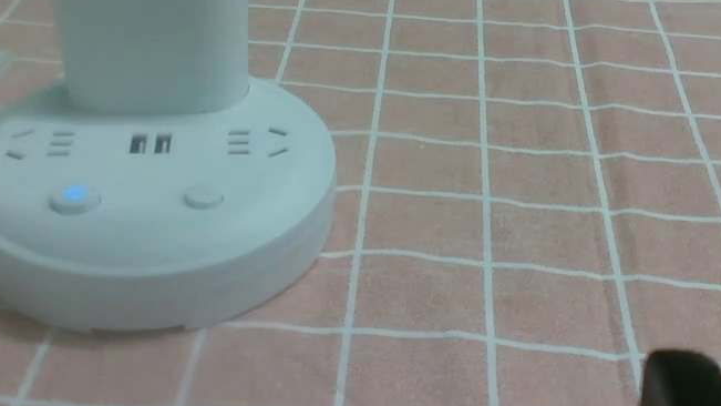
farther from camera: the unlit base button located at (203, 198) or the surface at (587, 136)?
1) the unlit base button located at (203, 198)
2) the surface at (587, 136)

2

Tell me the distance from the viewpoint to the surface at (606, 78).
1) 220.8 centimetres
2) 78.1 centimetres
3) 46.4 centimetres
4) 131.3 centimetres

3

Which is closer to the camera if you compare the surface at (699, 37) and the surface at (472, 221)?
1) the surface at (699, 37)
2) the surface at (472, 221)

2

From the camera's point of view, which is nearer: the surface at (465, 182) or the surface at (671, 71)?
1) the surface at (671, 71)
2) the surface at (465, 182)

2

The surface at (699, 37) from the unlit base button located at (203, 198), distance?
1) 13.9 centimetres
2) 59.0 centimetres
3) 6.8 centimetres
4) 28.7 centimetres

4

